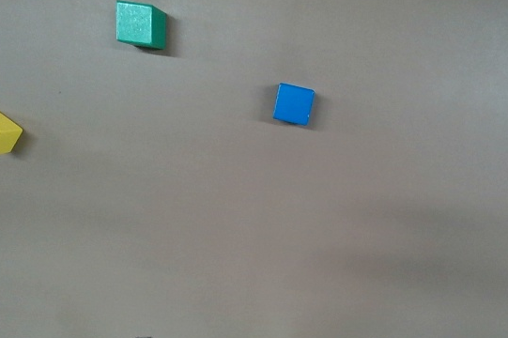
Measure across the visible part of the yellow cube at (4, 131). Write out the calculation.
Real span ~ 5.6 cm
Opposite edges: (4, 115), (4, 152)
Apparent span = 152 - 115 = 37 px
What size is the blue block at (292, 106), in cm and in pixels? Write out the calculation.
Real span ~ 4.9 cm
Opposite edges: (289, 122), (297, 86)
Apparent span = sqrt((297 - 289)**2 + (122 - 86)**2) = 37 px
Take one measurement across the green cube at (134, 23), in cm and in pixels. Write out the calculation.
Real span ~ 6.2 cm
Opposite edges: (117, 21), (165, 28)
Apparent span = sqrt((165 - 117)**2 + (28 - 21)**2) = 49 px
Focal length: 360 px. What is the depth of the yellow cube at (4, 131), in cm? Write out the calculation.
Depth = focal length * real span / apparent span = 360 * 5.6 / 37 = 54.5 cm
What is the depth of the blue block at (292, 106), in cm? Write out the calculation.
Depth = focal length * real span / apparent span = 360 * 4.9 / 37 = 47.7 cm
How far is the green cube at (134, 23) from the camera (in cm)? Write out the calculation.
Depth = focal length * real span / apparent span = 360 * 6.2 / 49 = 45.6 cm
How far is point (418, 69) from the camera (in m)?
0.535
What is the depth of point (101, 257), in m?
0.640
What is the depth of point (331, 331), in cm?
67.8
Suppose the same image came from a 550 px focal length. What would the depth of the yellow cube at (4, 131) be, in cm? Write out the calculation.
Depth = focal length * real span / apparent span = 550 * 5.6 / 37 = 83.2 cm
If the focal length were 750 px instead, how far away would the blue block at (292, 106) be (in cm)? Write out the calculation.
Depth = focal length * real span / apparent span = 750 * 4.9 / 37 = 99.3 cm
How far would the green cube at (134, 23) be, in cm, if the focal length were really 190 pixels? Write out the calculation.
Depth = focal length * real span / apparent span = 190 * 6.2 / 49 = 24.0 cm
